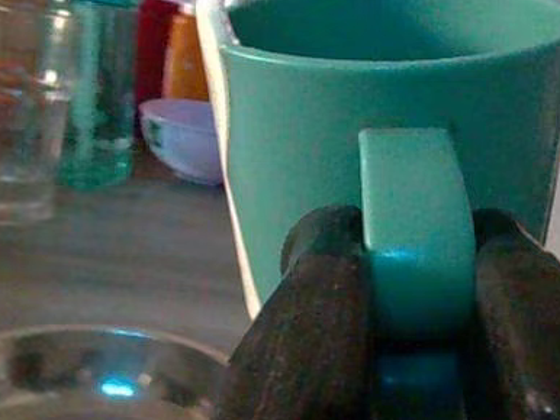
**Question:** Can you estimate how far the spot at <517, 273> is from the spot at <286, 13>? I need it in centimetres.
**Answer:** 12.3 centimetres

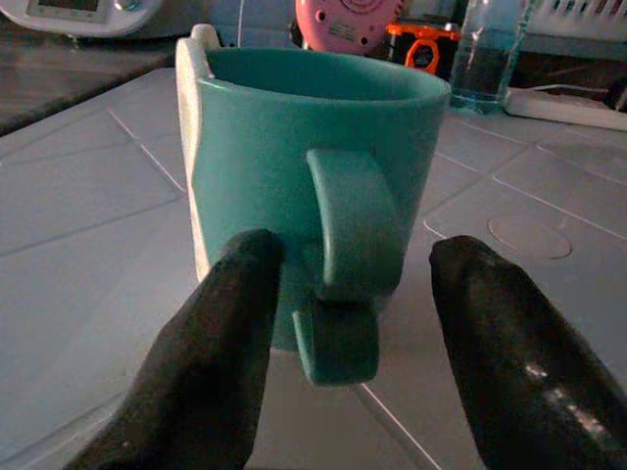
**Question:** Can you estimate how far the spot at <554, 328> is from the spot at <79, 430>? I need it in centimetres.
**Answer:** 12.9 centimetres

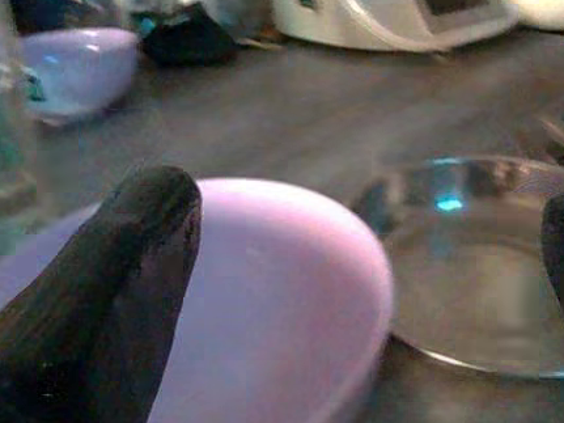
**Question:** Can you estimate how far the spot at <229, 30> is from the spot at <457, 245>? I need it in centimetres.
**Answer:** 50.9 centimetres

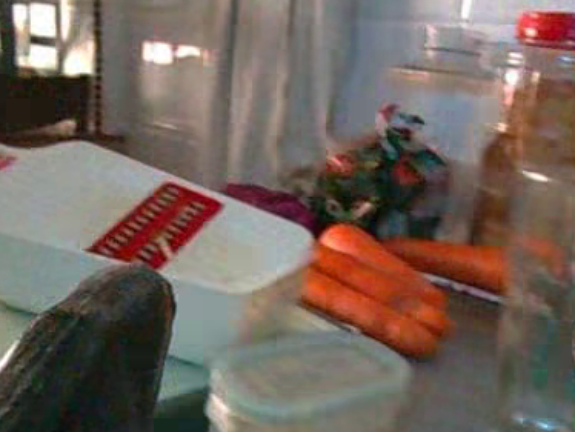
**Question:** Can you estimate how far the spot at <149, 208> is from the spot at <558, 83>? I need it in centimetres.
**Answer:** 37.6 centimetres

